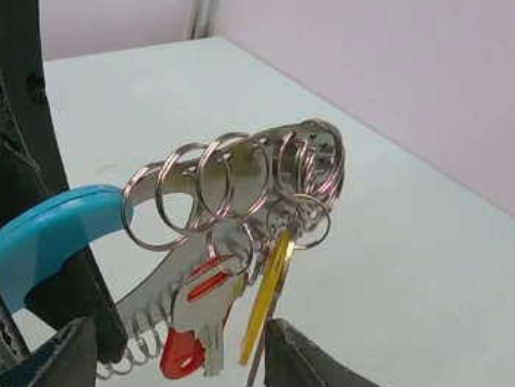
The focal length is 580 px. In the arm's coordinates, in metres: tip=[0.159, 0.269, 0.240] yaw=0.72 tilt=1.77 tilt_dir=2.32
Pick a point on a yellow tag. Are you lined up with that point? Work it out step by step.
Yellow tag: pixel (280, 256)
Spot straight below the gripper: below the picture
Offset right in the picture: about 0.029 m
Offset up in the picture: about 0.028 m
Picture right, in the arm's axes = (cos(yaw), sin(yaw)) = (cos(0.72), sin(0.72)) = (0.752, 0.659)
Picture up, in the arm's axes = (-sin(yaw), cos(yaw)) = (-0.659, 0.752)
Move = offset right * picture right + offset up * picture up = 0.029 * (0.752, 0.659) + 0.028 * (-0.659, 0.752) = (0.003, 0.040) m
New position = tip + move = (0.159, 0.269) + (0.003, 0.040) = (0.162, 0.309) m
Distance to move = sqrt(0.003^2 + 0.040^2) = 0.040 m
Lined up (within 0.02 m)? 0.040 >= 0.02, so no
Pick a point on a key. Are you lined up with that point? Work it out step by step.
Key: pixel (214, 286)
Spot straight below the gripper: below the picture
Offset right in the picture: about 0.010 m
Offset up in the picture: about 0.020 m
Picture right, in the arm's axes = (cos(yaw), sin(yaw)) = (cos(0.72), sin(0.72)) = (0.752, 0.659)
Picture up, in the arm's axes = (-sin(yaw), cos(yaw)) = (-0.659, 0.752)
Move = offset right * picture right + offset up * picture up = 0.010 * (0.752, 0.659) + 0.020 * (-0.659, 0.752) = (-0.006, 0.022) m
New position = tip + move = (0.159, 0.269) + (-0.006, 0.022) = (0.153, 0.291) m
Distance to move = sqrt((-0.006)^2 + 0.022^2) = 0.023 m
Lined up (within 0.02 m)? 0.023 >= 0.02, so no
